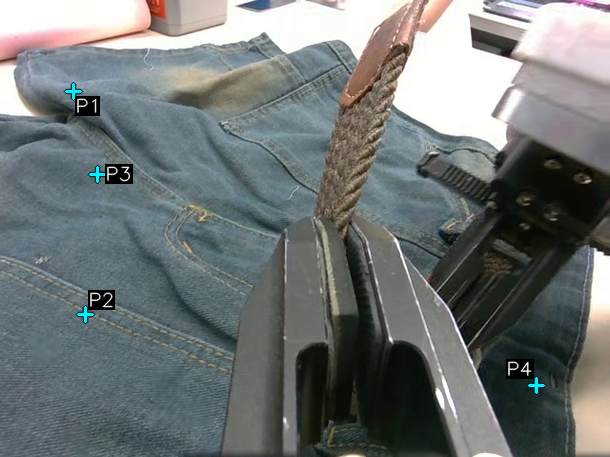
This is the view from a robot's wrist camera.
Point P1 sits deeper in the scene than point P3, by 1.6 inches.
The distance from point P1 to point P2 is 7.8 inches.
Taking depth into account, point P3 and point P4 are 11.0 inches apart.
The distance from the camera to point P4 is 7.0 inches.
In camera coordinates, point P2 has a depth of 6.9 inches.
